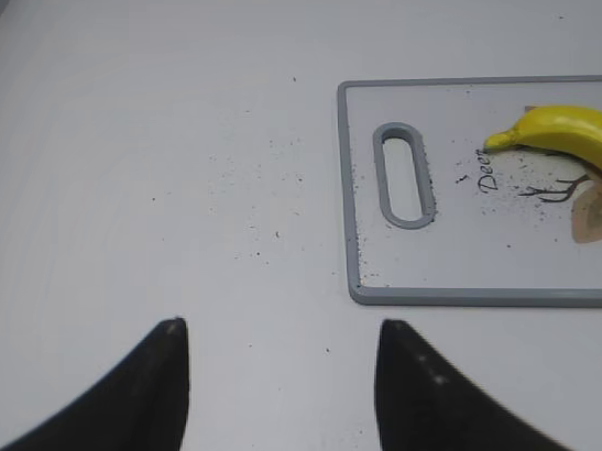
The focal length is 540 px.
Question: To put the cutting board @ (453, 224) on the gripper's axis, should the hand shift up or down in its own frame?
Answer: down

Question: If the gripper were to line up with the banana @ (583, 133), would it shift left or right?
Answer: right

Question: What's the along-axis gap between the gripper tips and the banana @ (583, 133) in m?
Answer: 0.304

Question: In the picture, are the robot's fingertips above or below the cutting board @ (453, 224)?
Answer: below

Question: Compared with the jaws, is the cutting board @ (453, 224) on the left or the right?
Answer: right

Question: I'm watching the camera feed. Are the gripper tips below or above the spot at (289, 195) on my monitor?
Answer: below

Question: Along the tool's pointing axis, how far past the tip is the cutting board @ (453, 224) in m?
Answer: 0.269

